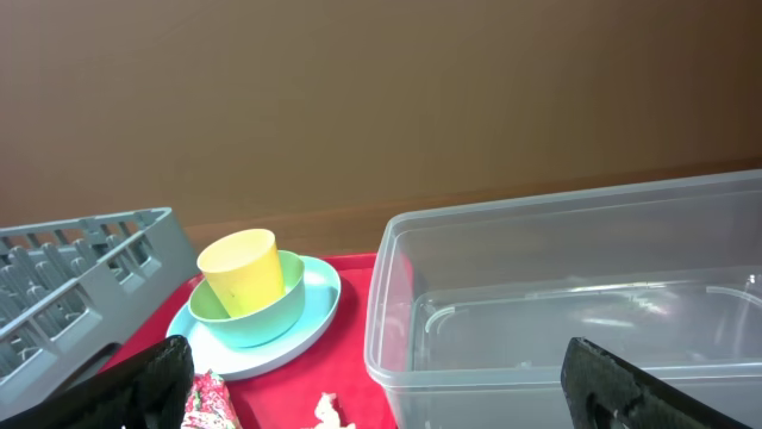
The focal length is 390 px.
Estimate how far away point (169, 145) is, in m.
0.646
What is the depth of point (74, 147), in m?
0.670
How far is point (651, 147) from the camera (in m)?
0.548
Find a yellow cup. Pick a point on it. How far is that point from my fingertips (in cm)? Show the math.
Where the fingertips would meet: at (376, 355), depth ~ 9.5 cm
Yellow cup: at (239, 262), depth ~ 35.4 cm
Forward = object depth - fingertip depth = 35.4 - 9.5 = 25.9 cm
Right of the fingertips ~ -12.6 cm
Down from the fingertips ~ 1.1 cm
Total distance = sqrt(forward**2 + right**2 + down**2) = sqrt(25.9**2 + (-12.6)**2 + 1.1**2) = 28.8 cm
